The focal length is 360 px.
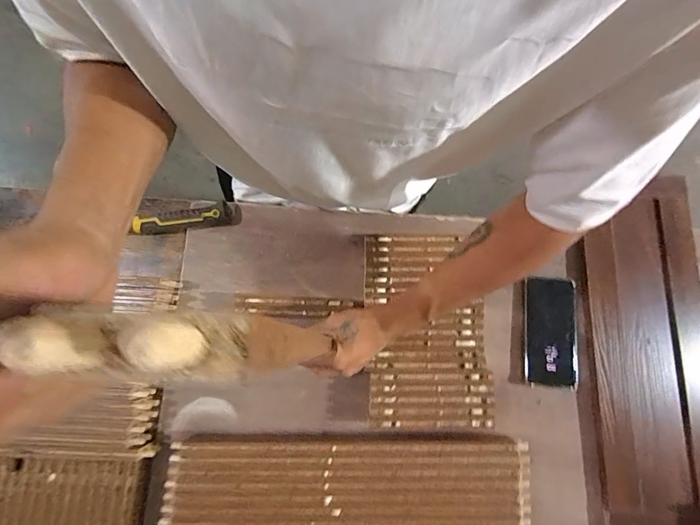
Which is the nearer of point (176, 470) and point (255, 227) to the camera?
point (176, 470)

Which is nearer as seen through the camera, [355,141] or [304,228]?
[355,141]

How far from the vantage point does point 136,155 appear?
269 mm

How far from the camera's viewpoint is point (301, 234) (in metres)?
0.579

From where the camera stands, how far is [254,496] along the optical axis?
469 mm

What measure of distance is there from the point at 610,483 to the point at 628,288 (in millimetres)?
278

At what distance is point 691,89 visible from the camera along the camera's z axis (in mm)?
204

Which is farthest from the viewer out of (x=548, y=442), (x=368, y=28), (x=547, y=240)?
(x=548, y=442)

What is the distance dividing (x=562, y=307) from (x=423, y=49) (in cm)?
49.4

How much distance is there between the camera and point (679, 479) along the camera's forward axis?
1.632ft

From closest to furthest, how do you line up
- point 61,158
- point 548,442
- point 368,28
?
point 368,28, point 61,158, point 548,442

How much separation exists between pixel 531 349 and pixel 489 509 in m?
0.223

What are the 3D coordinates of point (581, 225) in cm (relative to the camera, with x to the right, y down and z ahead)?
(21.1, -3.4, 32.9)

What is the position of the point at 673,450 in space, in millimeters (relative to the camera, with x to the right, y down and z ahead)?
(453, 264, 506)

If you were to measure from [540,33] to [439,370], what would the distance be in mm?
428

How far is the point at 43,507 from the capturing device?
463 millimetres

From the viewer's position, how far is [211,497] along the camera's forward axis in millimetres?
466

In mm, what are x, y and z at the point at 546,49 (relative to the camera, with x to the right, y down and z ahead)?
(102, -110, 187)

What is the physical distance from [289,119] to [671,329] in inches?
24.52

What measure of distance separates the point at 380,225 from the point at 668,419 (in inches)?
19.55

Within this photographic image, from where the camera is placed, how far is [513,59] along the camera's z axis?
0.192 metres

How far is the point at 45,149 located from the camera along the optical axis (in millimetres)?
1500

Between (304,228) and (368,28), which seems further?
(304,228)
